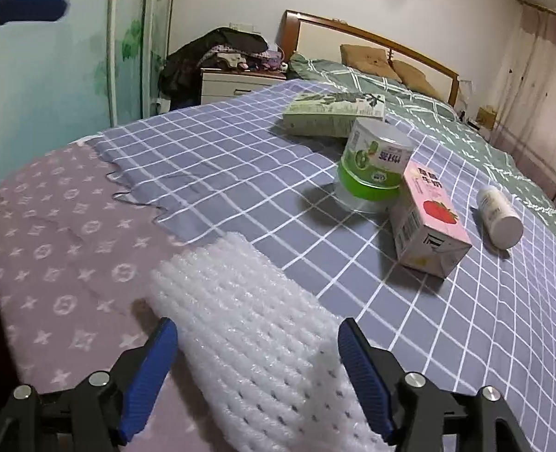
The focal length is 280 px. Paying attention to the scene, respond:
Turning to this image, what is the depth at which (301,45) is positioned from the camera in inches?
76.19

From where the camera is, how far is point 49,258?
0.451ft

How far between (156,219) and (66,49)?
24.42 inches

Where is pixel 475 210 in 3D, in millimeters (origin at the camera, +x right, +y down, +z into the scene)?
(269, -27, 318)

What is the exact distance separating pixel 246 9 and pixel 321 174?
221.7 cm

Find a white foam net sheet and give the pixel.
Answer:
[240, 300]

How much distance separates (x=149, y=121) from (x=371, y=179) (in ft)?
0.873

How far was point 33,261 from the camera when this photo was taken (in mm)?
132

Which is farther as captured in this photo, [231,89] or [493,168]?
[231,89]

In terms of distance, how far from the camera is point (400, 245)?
0.205 metres

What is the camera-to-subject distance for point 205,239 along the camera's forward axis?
0.177 metres

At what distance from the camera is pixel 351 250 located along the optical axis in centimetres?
20.0

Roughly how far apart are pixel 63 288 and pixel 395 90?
2.243 m

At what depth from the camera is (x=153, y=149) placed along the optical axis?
0.256 m

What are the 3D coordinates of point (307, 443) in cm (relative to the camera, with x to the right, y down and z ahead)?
(1.3, 8.3, 8.5)

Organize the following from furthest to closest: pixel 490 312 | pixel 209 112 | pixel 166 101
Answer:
1. pixel 166 101
2. pixel 209 112
3. pixel 490 312

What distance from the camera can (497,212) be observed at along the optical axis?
0.850 ft

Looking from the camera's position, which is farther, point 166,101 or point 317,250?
point 166,101
